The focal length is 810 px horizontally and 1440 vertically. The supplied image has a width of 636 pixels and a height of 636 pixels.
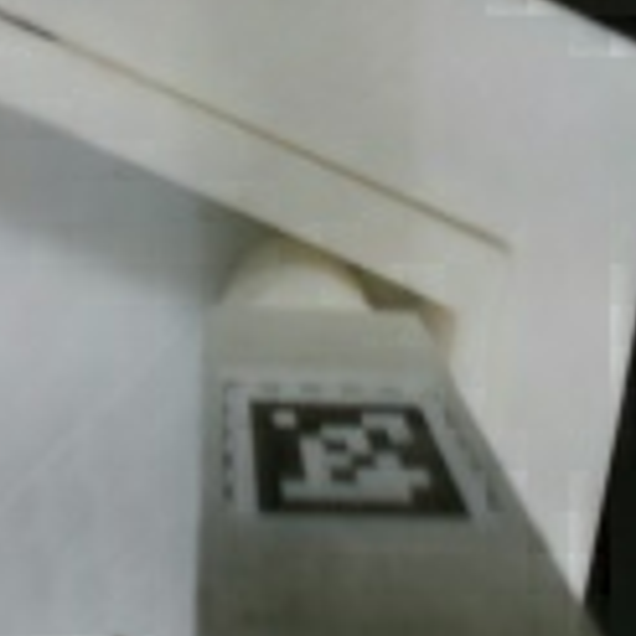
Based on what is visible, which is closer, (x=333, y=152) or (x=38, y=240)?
(x=333, y=152)

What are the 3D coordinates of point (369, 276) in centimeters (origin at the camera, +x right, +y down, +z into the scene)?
(0.8, -0.4, 12.5)

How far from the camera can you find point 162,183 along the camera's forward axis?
141 mm

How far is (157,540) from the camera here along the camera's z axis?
148 mm

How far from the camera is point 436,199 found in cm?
12.0

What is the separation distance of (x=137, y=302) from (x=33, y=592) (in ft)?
0.118

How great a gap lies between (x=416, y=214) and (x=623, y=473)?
63 mm

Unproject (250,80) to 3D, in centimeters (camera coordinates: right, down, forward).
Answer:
(-1.0, -1.9, 11.5)

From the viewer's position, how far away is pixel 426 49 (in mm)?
117

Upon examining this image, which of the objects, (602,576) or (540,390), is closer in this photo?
(540,390)

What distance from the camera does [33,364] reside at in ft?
0.468

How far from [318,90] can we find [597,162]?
4.2 centimetres

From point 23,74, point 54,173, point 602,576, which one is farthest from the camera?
point 602,576

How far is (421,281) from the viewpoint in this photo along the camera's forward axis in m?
0.121

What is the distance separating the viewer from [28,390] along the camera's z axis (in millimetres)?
143

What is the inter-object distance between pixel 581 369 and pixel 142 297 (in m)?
0.073

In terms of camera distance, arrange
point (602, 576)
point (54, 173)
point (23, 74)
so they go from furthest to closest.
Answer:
point (602, 576)
point (54, 173)
point (23, 74)

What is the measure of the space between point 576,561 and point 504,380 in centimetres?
2.0

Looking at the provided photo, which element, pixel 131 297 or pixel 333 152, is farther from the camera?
pixel 131 297

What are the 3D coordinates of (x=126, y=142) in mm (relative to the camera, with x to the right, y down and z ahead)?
(-27, -14, 114)

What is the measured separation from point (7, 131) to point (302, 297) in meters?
0.055

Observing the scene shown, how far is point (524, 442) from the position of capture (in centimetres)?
12.6

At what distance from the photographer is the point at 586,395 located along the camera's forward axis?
0.413 ft
